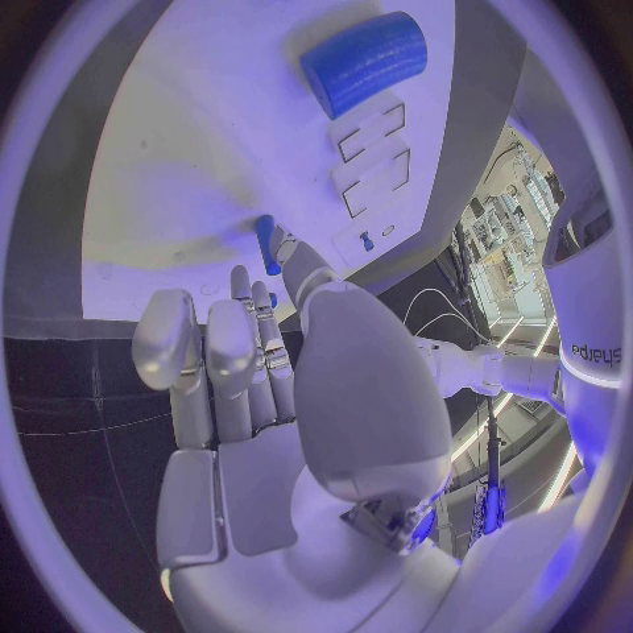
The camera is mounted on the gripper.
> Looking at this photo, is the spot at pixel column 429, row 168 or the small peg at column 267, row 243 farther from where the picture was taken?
The spot at pixel column 429, row 168
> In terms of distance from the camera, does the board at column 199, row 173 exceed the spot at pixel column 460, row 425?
No
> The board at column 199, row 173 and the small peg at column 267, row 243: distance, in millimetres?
64mm
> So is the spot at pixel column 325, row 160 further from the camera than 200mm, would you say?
No
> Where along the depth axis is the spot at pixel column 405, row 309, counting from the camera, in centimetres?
68.1cm
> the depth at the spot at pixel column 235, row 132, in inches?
3.1in
